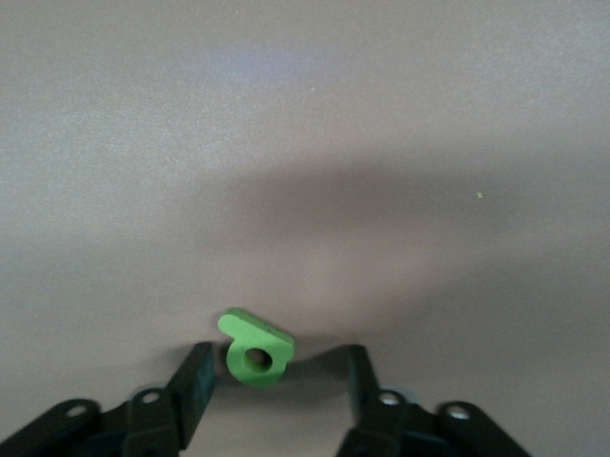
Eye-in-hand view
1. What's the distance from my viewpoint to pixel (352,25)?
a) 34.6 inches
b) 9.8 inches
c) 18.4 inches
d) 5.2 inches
d
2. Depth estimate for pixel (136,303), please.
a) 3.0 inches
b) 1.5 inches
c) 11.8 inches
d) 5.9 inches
d
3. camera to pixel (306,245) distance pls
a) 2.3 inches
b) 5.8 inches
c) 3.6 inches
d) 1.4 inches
b
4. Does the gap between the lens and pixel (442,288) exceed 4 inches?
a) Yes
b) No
a
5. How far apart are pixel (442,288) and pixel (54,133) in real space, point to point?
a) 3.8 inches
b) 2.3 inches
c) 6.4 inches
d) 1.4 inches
c
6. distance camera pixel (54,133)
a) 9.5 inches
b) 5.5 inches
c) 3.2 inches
b
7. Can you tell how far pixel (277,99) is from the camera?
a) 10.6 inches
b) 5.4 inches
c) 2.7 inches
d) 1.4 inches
b
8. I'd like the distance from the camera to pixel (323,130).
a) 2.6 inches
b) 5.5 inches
b
